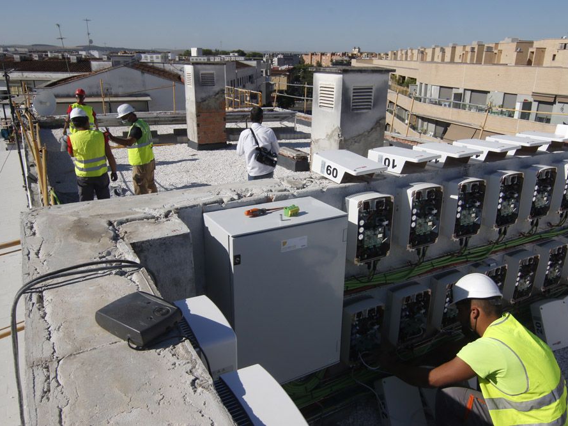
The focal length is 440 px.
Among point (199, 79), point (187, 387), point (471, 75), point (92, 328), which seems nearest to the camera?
point (187, 387)

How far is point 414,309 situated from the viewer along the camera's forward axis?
188 inches

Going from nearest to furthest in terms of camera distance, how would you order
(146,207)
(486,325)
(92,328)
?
(92,328) → (486,325) → (146,207)

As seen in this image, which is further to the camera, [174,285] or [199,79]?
[199,79]

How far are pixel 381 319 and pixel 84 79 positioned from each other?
85.5ft

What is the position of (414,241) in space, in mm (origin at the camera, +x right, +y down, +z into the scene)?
(1343, 288, 4487)

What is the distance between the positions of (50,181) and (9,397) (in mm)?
6333

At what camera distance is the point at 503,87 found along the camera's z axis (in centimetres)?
3111

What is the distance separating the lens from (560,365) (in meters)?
5.45

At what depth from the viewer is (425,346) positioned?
16.9 feet

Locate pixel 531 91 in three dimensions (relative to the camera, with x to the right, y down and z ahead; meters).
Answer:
(16.40, -8.05, 28.83)

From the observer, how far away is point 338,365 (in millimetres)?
4560

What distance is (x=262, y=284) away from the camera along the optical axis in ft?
11.1

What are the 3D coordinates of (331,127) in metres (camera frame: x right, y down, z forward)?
(0.68, -1.22, 6.26)

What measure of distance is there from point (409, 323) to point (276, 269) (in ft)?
6.91

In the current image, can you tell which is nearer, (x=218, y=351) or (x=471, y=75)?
(x=218, y=351)

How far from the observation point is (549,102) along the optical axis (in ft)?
91.2

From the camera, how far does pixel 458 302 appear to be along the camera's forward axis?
3.09 meters

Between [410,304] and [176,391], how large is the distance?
346 cm

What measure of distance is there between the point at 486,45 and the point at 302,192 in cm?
5064

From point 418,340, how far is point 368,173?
2.24 metres

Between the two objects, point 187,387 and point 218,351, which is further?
point 218,351

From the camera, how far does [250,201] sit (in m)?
3.81
